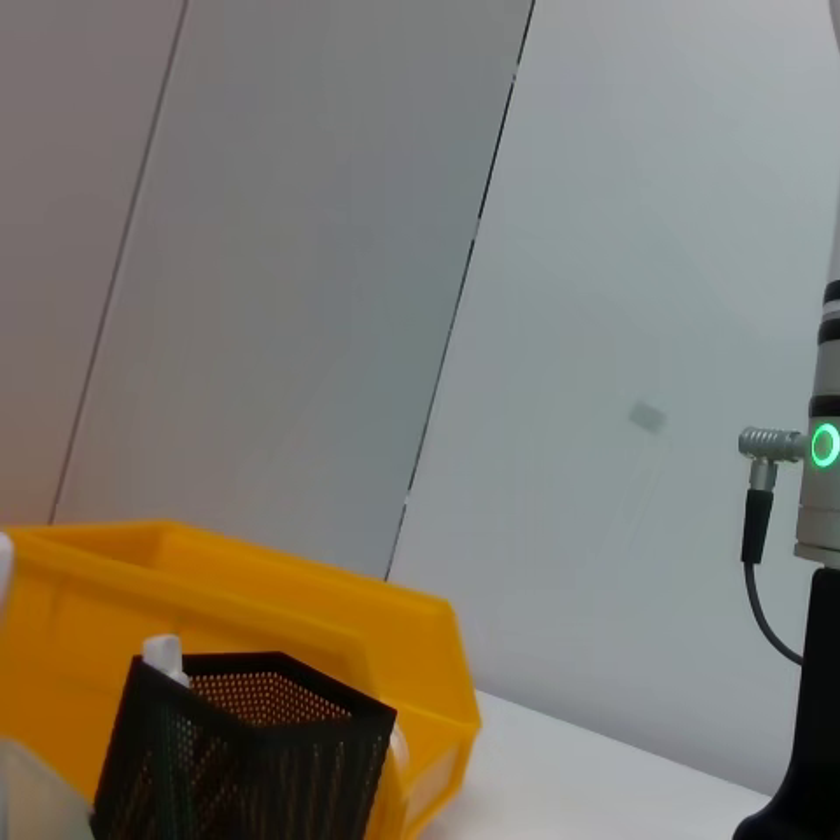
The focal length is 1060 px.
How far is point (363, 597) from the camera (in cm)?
59.9
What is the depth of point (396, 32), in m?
0.784
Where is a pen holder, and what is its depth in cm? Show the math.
Pixel: (237, 744)
Opposite edges: (109, 742), (387, 753)
Apparent size = √((387 − 109)² + (753 − 742)²) = 278 px
Physical size ≈ 9.8 cm
Distance = focal length × physical size / apparent size = 1060 × 9.8 / 278 = 37.4 cm
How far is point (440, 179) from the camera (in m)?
0.890
